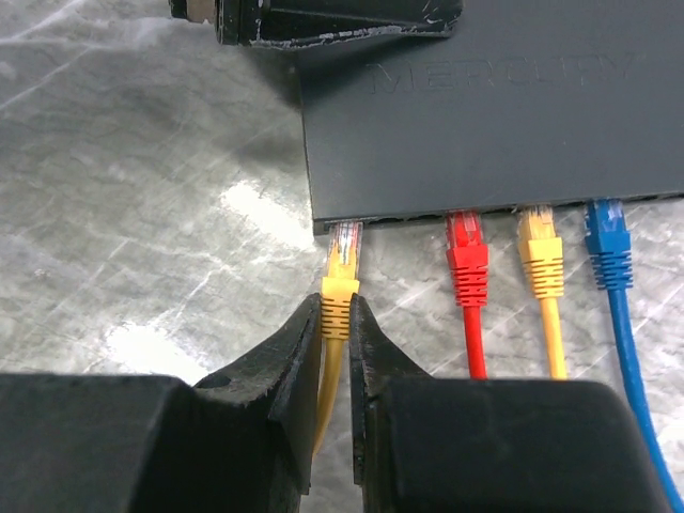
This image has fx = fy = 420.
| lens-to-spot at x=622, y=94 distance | 15.6 centimetres |
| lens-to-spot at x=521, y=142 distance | 15.0 centimetres |
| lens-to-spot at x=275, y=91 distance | 17.2 centimetres |
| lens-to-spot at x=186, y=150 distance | 16.5 centimetres |
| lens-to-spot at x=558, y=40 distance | 15.7 centimetres |
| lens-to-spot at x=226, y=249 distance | 16.1 centimetres |
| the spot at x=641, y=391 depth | 15.8 centimetres |
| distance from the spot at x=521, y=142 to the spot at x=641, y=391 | 10.5 centimetres |
